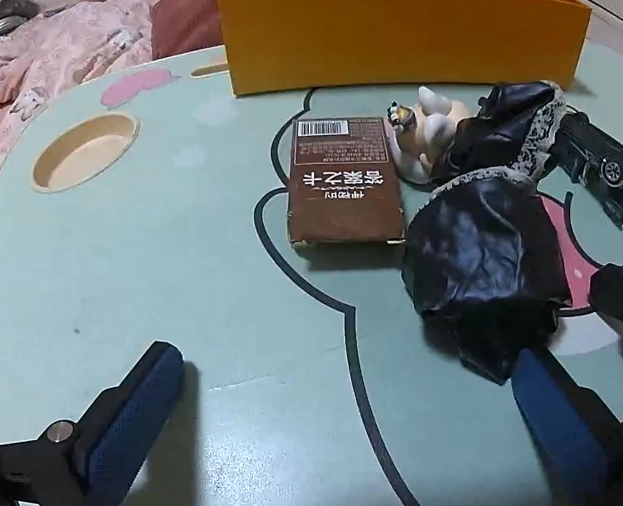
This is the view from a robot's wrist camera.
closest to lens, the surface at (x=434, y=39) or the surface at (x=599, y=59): the surface at (x=434, y=39)
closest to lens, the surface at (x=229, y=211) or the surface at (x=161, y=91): the surface at (x=229, y=211)
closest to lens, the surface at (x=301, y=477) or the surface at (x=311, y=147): the surface at (x=301, y=477)
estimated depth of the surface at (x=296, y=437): 0.10 metres
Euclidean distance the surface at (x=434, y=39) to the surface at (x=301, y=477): 0.23 metres
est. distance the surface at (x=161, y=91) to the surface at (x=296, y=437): 0.24 metres
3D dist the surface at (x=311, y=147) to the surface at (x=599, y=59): 0.34 metres
